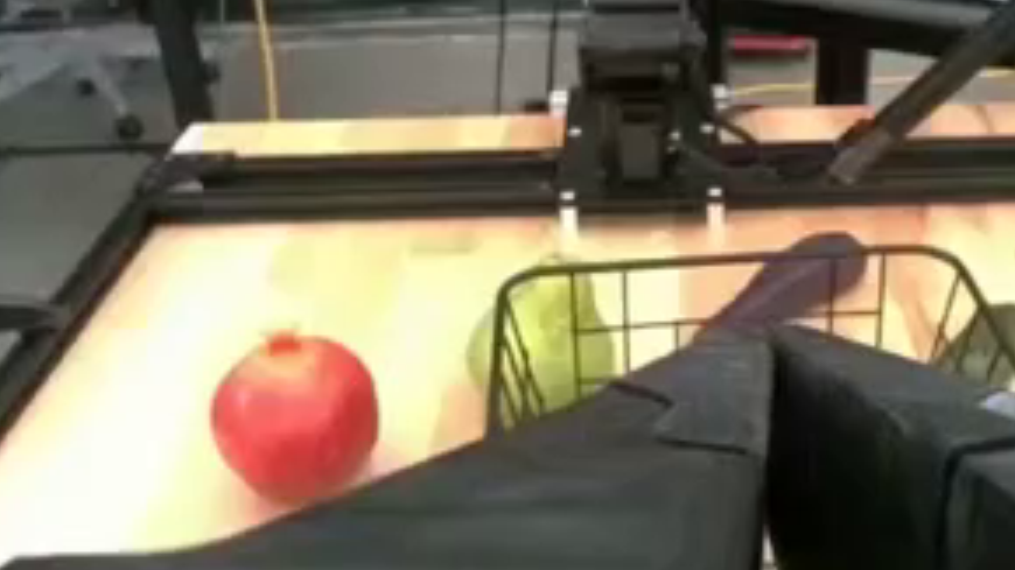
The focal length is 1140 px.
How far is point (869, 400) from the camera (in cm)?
7.4
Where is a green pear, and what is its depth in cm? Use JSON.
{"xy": [561, 368], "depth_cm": 59.7}
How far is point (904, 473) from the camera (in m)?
0.068
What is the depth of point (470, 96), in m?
2.861
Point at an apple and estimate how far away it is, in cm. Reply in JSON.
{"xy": [295, 396], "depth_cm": 54.4}
